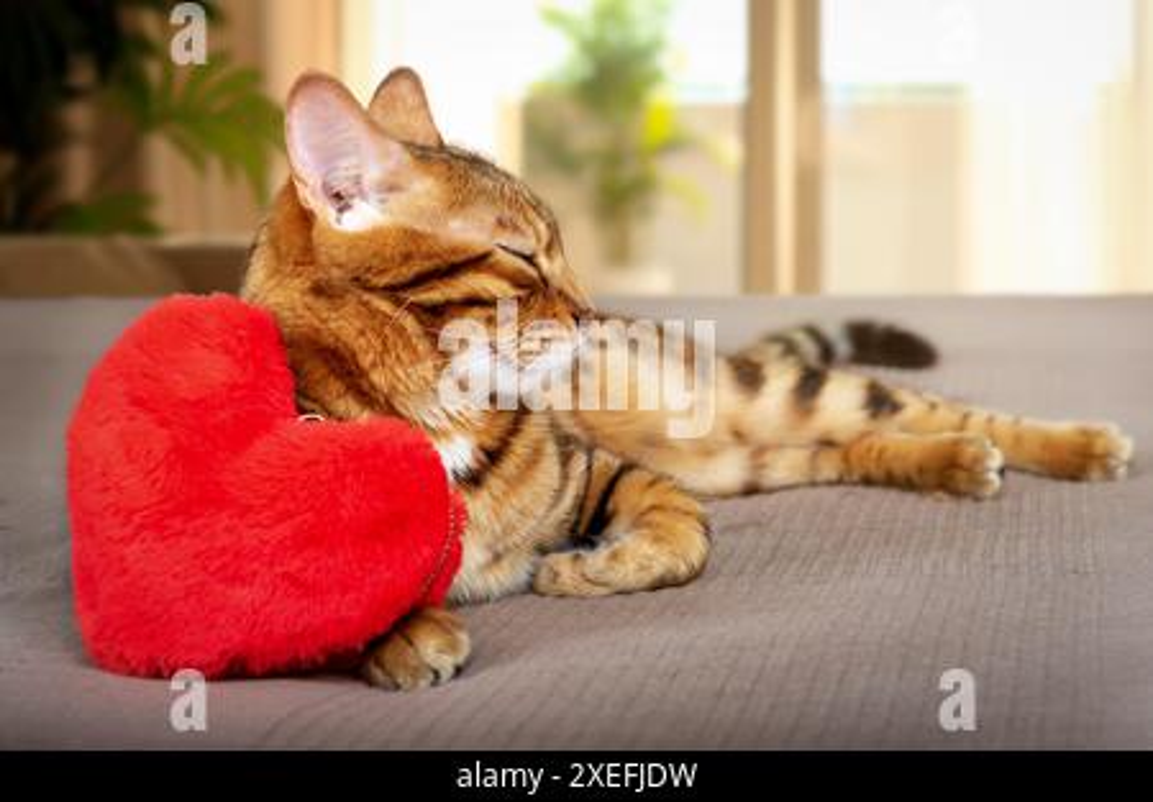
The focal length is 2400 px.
Along the camera's depth axis, how much farther is the surface at 490,516 than the red heart-shaped pillow at 239,506?
a. 0.10 m
b. 0.20 m
-> b.
I want to know how far the surface at 1059,659 is from the camera.
a. 4.44 m
b. 1.18 m
c. 2.29 m
d. 0.61 m
-> b.
Can you tell if the surface at 544,541 is closer to the camera than the surface at 892,416?
a. Yes
b. No
-> a.
